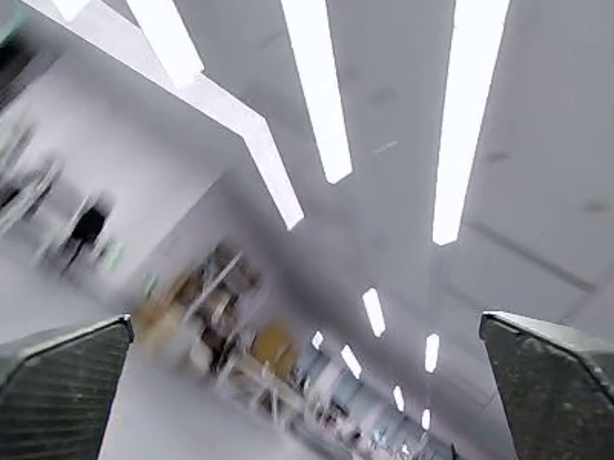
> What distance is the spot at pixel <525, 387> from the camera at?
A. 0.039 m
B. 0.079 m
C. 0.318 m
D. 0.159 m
B
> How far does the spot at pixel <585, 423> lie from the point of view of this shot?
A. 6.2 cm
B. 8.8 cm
A
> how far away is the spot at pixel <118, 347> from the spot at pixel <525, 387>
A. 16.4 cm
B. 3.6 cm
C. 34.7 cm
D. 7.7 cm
D
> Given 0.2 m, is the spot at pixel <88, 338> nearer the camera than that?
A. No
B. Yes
B
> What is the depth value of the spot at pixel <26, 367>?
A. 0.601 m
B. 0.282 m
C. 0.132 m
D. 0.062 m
D
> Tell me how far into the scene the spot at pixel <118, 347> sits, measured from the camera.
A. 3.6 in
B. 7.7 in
A
